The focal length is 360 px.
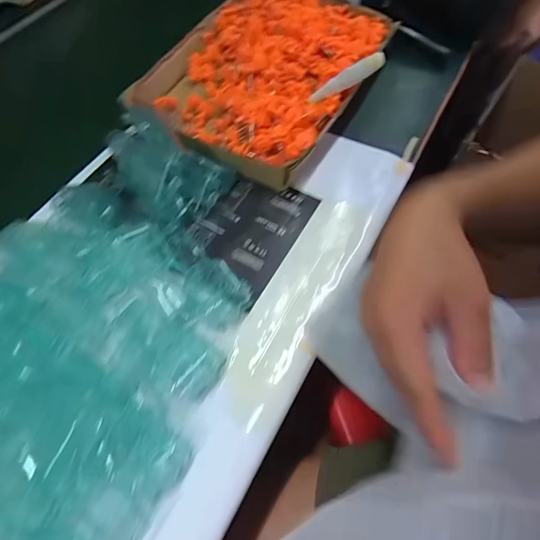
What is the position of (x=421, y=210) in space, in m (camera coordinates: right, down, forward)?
(0.109, -0.043, 0.258)

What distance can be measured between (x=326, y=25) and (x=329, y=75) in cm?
8.9

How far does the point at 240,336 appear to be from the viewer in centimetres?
38.2

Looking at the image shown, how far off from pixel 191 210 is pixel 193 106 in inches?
7.30

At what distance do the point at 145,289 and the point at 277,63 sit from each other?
0.373 meters

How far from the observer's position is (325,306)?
40.7 cm

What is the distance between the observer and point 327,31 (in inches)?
21.04

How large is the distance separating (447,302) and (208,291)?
242mm

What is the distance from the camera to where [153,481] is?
12.22 inches

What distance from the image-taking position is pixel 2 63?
0.717 metres

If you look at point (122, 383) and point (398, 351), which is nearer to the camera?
point (398, 351)

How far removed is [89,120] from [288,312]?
2.424ft

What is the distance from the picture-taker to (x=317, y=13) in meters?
0.543

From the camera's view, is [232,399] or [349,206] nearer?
[232,399]

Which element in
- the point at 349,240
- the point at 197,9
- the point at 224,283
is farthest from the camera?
the point at 197,9

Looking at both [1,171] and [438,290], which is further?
[1,171]

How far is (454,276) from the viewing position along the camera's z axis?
225 mm

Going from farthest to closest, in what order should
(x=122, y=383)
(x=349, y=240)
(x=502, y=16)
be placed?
(x=502, y=16) → (x=349, y=240) → (x=122, y=383)

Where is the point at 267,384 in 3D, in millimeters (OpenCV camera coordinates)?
(-3, 115, 367)

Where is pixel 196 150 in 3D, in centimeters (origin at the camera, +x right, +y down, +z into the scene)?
(-9.5, -15.4, 46.1)

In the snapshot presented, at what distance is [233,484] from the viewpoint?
13.02 inches

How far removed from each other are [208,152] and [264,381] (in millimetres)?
290

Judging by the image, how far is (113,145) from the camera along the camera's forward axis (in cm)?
45.4
